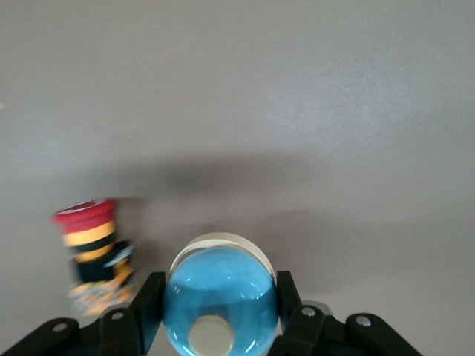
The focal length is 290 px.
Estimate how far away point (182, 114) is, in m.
0.207
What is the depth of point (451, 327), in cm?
21.1
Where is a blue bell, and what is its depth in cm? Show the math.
Position in the image: (221, 276)
Edge pixels: (164, 294), (276, 294)
Size in pixels = 276 − 164 = 112 px
True size ≈ 5.3 cm
Distance from the camera = focal length × true size / size in pixels = 290 × 5.3 / 112 = 13.7 cm
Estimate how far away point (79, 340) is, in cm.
10.4
